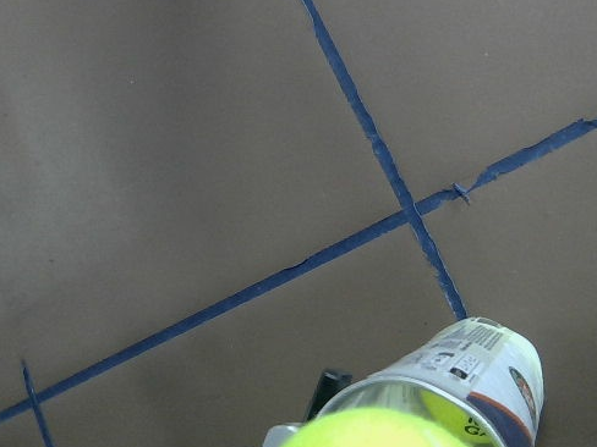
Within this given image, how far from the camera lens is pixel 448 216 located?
391 mm

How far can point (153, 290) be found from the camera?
1.611 ft

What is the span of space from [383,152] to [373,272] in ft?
0.291

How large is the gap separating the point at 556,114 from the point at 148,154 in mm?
325

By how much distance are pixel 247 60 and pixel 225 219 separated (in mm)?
130

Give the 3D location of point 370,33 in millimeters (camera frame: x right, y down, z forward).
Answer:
(53, -140, 415)

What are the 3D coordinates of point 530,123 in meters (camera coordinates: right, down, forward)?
(0.153, -0.066, 0.370)

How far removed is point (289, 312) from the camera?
439 millimetres

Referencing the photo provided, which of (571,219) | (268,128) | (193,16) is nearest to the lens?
(571,219)

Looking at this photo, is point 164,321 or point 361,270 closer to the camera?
point 361,270

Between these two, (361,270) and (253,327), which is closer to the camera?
(361,270)

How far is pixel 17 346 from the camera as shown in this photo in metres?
0.554

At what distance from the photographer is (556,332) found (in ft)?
1.190

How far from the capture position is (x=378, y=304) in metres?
0.410

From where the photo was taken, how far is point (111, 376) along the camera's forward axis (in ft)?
1.668

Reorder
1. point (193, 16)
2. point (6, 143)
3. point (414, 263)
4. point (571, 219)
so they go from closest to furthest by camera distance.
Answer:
point (571, 219) < point (414, 263) < point (193, 16) < point (6, 143)

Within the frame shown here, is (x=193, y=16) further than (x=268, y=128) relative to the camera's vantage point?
Yes

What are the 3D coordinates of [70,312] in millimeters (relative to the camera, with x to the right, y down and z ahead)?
(-210, 82, 528)

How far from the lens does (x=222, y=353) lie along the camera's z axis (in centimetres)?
46.2

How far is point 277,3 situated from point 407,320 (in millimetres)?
265

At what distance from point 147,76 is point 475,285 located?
0.324m

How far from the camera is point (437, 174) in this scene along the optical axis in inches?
15.51

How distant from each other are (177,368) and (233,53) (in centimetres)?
26.6
